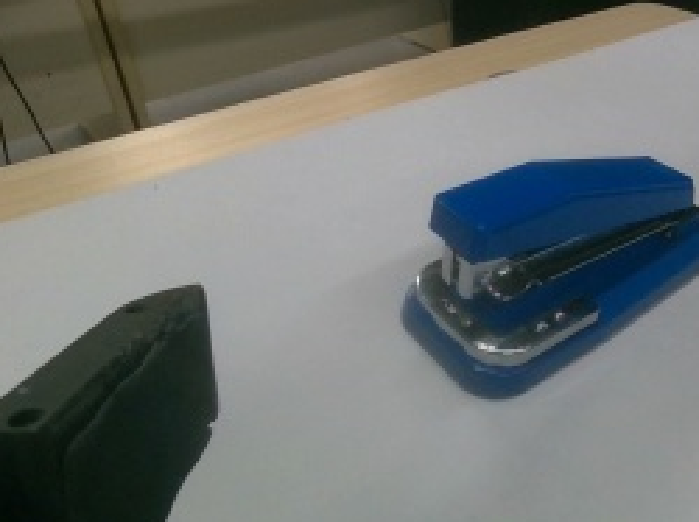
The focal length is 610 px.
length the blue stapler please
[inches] The physical length of the blue stapler comes to roughly 4.5 inches.
